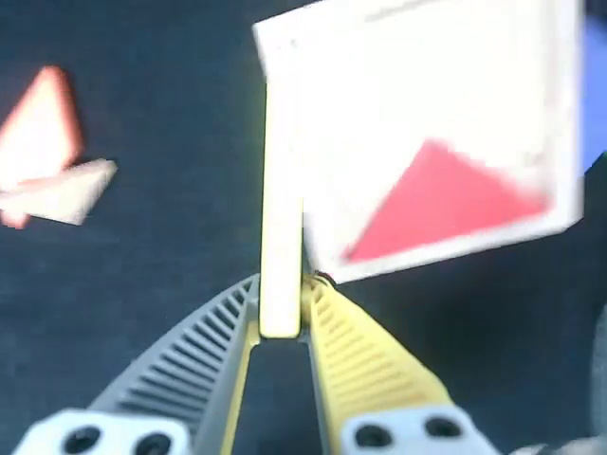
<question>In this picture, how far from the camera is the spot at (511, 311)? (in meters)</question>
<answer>0.216 m.</answer>
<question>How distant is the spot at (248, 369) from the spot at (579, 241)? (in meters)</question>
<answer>0.174 m.</answer>
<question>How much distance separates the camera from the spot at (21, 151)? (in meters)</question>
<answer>0.179 m.</answer>
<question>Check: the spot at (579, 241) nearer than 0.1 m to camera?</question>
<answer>No.</answer>
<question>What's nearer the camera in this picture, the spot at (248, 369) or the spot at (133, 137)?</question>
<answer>The spot at (133, 137).</answer>
